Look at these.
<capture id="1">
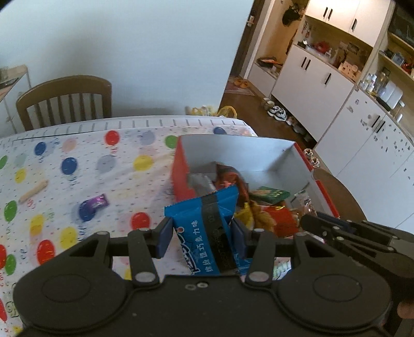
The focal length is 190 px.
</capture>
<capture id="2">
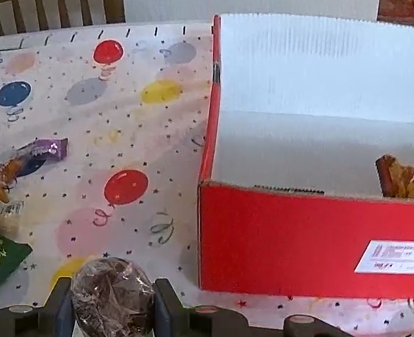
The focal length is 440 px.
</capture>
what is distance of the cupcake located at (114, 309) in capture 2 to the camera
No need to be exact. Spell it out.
eleven centimetres
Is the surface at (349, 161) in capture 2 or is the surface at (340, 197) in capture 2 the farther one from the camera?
the surface at (349, 161) in capture 2
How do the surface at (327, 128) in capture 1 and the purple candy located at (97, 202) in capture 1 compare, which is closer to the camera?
the purple candy located at (97, 202) in capture 1
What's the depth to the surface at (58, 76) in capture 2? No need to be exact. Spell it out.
forty-nine centimetres
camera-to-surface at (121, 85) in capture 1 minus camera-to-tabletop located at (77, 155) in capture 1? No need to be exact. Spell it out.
fifty-nine centimetres
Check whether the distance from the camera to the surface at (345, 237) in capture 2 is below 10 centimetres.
no
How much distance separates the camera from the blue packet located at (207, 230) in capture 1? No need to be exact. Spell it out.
thirteen centimetres
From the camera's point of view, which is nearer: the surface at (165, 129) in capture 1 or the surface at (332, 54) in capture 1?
the surface at (165, 129) in capture 1
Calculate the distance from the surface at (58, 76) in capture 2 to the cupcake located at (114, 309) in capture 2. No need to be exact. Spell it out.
forty-three centimetres
